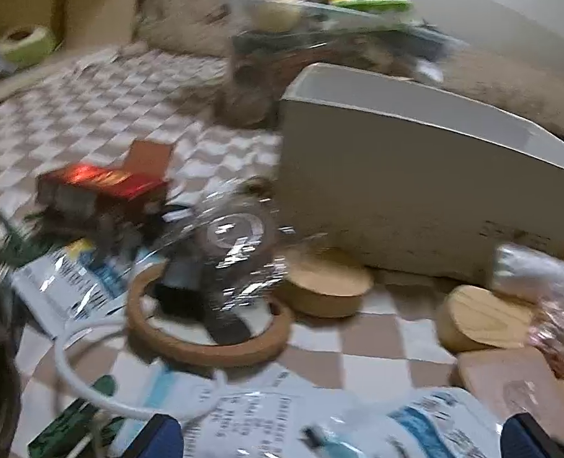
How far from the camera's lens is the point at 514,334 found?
210 mm

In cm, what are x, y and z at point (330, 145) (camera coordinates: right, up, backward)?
(3.0, 5.5, -24.4)

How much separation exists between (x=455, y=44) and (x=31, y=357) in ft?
2.01

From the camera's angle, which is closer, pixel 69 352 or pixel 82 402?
pixel 82 402

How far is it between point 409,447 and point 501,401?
7.8cm

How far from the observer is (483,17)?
3.592ft

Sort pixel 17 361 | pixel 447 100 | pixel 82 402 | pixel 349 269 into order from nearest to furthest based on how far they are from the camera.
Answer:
pixel 82 402
pixel 17 361
pixel 349 269
pixel 447 100

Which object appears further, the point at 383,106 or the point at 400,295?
the point at 383,106

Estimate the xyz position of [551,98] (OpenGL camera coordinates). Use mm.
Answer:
(776, 446, -898)

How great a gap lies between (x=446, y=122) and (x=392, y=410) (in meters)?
0.42

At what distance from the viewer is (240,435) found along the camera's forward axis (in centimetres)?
13.2

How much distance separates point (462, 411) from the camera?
0.477 feet

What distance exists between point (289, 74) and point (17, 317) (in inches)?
18.45

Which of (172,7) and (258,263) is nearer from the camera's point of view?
(258,263)

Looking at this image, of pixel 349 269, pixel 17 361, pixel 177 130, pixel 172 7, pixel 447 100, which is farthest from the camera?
pixel 172 7

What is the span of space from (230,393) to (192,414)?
0.02m

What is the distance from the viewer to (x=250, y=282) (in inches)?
8.05

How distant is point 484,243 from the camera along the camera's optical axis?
0.26 meters

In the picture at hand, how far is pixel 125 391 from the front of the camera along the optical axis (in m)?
0.16

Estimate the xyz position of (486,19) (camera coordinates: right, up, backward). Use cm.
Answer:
(68.3, 81.3, -109.6)

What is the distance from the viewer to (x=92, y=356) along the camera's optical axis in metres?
0.17

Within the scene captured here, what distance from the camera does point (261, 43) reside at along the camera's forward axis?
0.50 m

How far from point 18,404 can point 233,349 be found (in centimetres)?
11.5
